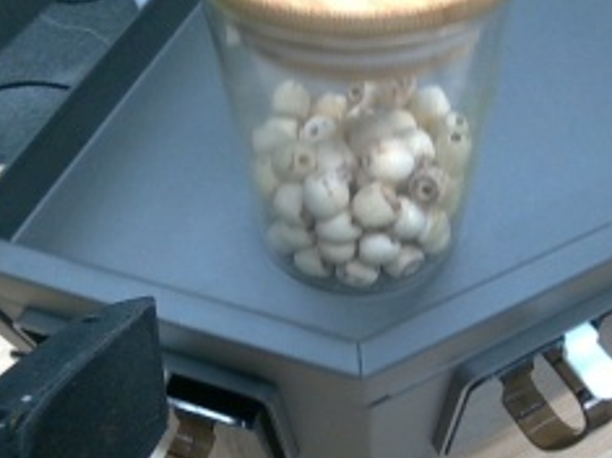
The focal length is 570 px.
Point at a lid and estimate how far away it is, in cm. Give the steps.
Position in the image: (332, 6)
Opposite edges: (222, 7), (493, 7)
Size in the image = 493 − 222 = 271 px
Actual size ≈ 4.7 cm
Depth = focal length × actual size ÷ size in the image = 570 × 4.7 ÷ 271 = 9.9 cm
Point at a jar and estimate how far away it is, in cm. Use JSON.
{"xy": [360, 55], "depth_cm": 9.7}
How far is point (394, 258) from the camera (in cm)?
15.3
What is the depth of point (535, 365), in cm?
18.6
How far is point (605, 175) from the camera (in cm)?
19.0
